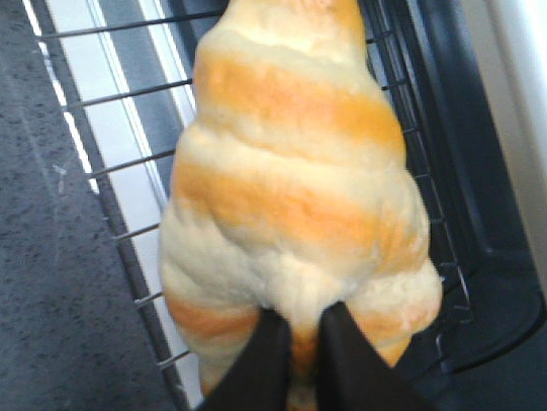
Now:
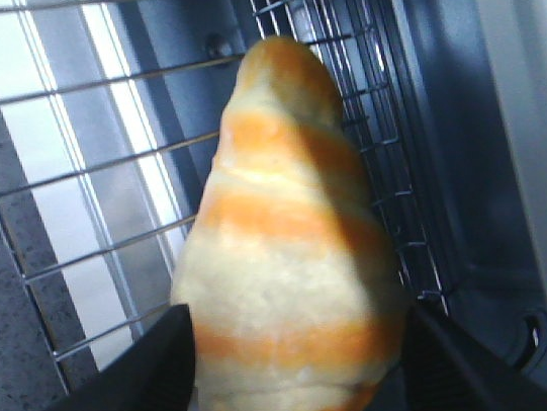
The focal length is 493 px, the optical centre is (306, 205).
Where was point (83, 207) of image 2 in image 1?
[149, 189]
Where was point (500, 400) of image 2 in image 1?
on the gripper
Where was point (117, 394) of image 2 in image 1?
on the gripper
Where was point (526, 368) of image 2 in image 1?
[533, 339]
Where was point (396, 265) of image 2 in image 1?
moved
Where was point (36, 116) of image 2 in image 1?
[114, 115]
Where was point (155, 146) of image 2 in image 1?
hidden
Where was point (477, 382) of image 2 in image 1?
on the gripper
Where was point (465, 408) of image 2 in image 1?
on the gripper
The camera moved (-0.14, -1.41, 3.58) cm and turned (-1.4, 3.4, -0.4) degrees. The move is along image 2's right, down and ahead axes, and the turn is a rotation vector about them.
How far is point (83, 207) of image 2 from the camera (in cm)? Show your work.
In image 1: (149, 189)
Lens distortion: small
Without the rotation = (149, 189) rotated by (1.4, -3.4, 0.4) degrees = (116, 175)
Parallax in x = 116 - 83 = 33 px
Pixels from centre = 116 - 306 = -190 px
Depth = (focal length × move right - pixels from centre × move ahead) / parallax = (493 × (-0.14) - (-190) × 3.58) / 33 = (-69.02 - (-680.2)) / 33 = 611.18 / 33 = 18.5 cm
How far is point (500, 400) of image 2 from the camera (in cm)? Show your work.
In image 1: it moves with the camera, so can't triangulate
Estimated depth ≈ 7.3 cm
